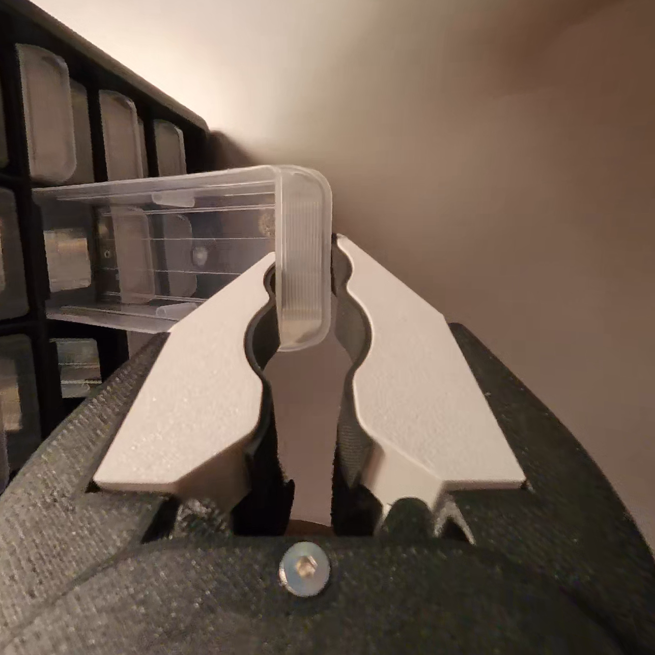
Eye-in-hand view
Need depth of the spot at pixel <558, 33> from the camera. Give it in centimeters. The spot at pixel <558, 33> sits about 24.4 centimeters away.
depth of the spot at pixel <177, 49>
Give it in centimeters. Roughly 29.3 centimeters.
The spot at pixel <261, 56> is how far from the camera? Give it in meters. The spot at pixel <261, 56> sits about 0.281 meters away.
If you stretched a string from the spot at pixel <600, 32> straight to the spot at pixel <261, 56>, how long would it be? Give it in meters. Looks like 0.217 meters.
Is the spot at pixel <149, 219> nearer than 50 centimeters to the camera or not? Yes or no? yes
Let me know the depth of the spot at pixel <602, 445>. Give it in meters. Looks like 0.279 meters.
